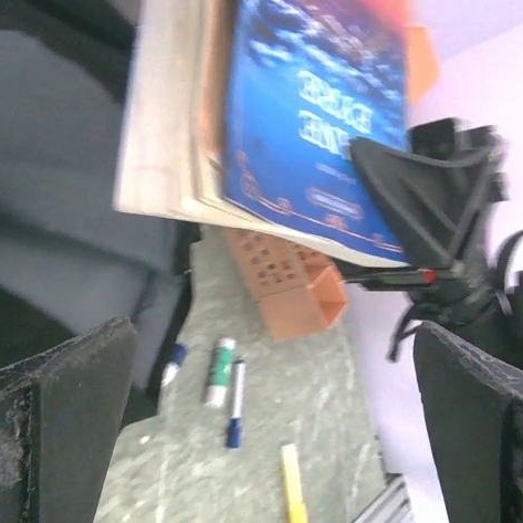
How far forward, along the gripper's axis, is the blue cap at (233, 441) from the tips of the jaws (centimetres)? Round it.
Around 11 centimetres
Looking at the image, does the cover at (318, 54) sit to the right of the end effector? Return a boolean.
True
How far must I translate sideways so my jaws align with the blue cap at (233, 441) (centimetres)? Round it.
Left 6 centimetres
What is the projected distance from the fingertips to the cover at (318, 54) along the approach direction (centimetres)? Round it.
Around 13 centimetres
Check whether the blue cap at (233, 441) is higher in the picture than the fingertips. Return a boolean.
False
